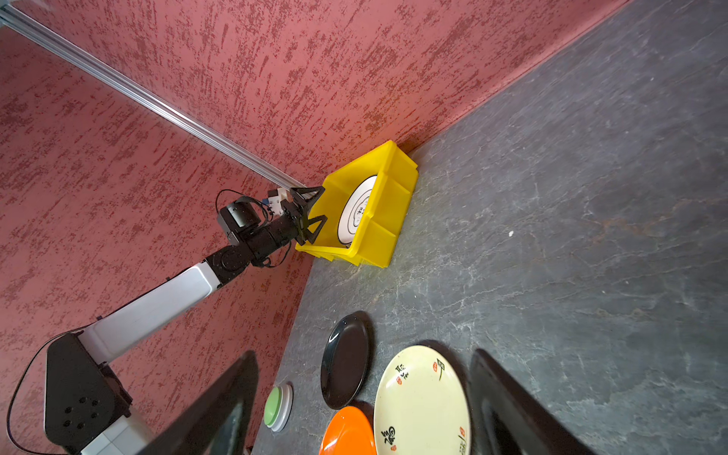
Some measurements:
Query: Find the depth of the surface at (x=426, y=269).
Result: 42.9 cm
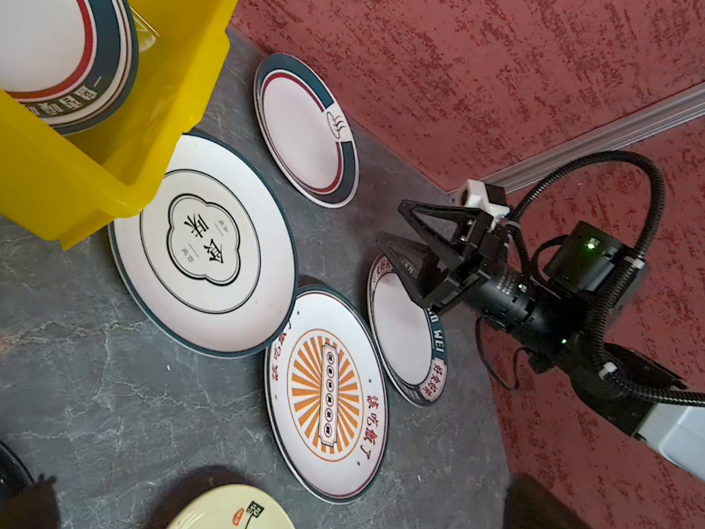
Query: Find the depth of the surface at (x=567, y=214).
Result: 86.4 cm
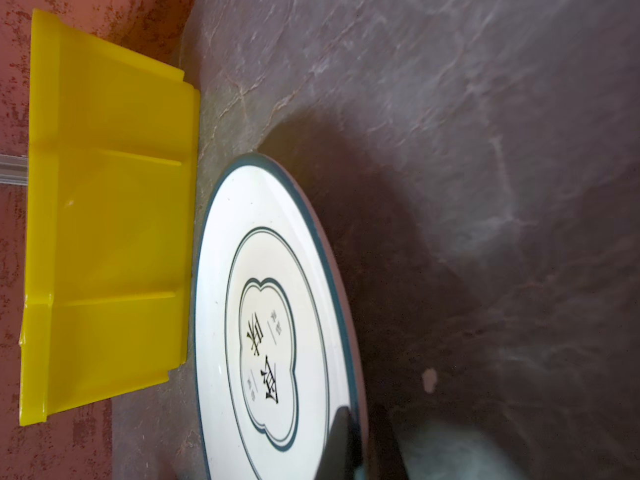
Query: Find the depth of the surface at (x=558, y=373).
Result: 7.3 cm
